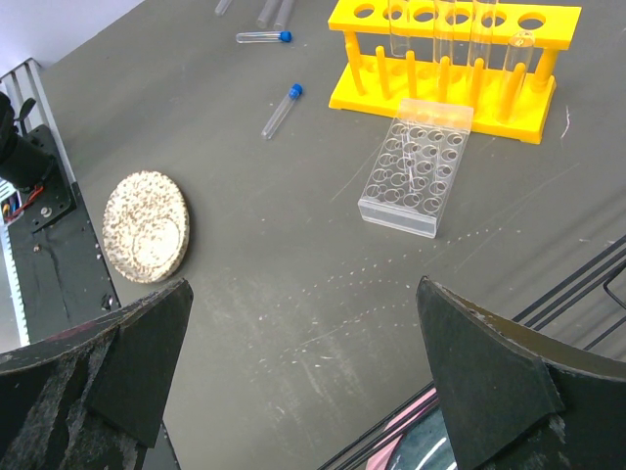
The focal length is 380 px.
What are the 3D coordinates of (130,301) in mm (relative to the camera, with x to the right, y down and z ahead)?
(-210, 72, 439)

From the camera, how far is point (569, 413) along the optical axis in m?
0.06

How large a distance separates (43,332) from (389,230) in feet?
1.37

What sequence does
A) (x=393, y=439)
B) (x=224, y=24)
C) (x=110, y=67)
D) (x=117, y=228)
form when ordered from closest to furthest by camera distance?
(x=393, y=439) → (x=117, y=228) → (x=224, y=24) → (x=110, y=67)

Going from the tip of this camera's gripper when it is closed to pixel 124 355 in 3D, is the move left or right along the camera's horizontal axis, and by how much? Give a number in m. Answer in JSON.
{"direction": "left", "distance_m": 0.044}

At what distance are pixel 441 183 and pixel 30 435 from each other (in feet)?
1.15

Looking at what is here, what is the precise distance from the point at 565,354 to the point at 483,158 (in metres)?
0.35

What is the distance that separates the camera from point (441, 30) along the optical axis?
1.169ft

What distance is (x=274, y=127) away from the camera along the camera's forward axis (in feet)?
1.59

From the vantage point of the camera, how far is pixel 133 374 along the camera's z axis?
10.1 cm

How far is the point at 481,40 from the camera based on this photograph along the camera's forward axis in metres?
0.34

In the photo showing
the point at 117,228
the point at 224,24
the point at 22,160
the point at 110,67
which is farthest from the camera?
the point at 110,67

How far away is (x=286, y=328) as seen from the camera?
0.38 meters

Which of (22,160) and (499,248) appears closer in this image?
(499,248)

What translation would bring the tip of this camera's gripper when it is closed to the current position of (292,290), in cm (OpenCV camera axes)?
(-1.7, 3.3, 24.3)

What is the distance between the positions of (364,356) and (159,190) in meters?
0.33

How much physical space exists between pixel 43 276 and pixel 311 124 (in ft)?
1.28

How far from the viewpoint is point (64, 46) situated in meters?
0.72

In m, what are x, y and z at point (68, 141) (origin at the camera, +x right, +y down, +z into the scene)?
(-0.379, -0.150, 0.588)

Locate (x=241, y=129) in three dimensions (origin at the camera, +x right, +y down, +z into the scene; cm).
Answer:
(-9.3, -14.1, 49.9)

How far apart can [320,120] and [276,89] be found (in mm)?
90

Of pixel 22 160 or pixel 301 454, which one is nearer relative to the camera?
pixel 301 454

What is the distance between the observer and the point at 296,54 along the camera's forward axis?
1.733 ft

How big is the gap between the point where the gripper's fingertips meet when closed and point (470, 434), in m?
0.07

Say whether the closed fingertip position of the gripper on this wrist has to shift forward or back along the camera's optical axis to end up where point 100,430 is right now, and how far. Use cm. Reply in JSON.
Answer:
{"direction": "back", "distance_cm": 6.3}

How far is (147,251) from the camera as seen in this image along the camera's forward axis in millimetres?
455

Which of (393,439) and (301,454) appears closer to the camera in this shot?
(393,439)
